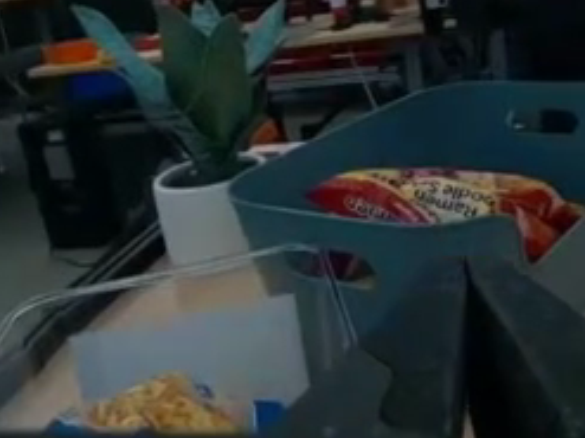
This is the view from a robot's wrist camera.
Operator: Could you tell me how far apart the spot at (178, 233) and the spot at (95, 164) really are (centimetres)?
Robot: Just about 246.9 centimetres.
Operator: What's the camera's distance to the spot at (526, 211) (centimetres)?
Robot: 43.8 centimetres, roughly.
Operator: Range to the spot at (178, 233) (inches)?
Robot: Roughly 25.8 inches.
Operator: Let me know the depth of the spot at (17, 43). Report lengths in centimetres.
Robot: I'd estimate 410.4 centimetres.
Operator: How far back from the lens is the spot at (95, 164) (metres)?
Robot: Looks like 3.031 metres.
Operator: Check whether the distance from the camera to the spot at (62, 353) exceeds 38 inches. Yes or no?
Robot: No.
